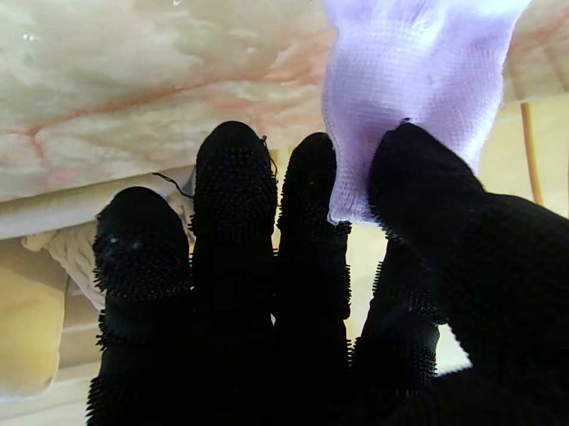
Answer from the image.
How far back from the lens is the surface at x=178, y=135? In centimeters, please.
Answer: Approx. 30.1 cm.
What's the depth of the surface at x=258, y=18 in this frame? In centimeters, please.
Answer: Approx. 16.1 cm.
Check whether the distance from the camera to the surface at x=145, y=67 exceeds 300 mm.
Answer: No.
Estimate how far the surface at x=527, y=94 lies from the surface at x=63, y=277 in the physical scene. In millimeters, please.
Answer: Approx. 595 mm.
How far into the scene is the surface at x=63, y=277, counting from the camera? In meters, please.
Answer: Approx. 0.431 m.
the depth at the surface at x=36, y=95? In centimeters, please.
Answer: Approx. 20.0 cm.
